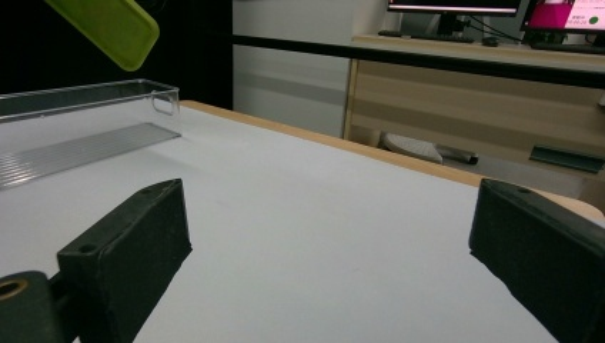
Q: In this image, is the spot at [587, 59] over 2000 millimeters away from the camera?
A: No
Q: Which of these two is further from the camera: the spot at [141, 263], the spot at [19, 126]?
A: The spot at [19, 126]
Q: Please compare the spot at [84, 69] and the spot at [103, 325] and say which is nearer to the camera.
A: The spot at [103, 325]
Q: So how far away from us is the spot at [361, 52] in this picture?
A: Approximately 1109 millimeters
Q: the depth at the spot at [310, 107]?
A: Approximately 1646 millimeters
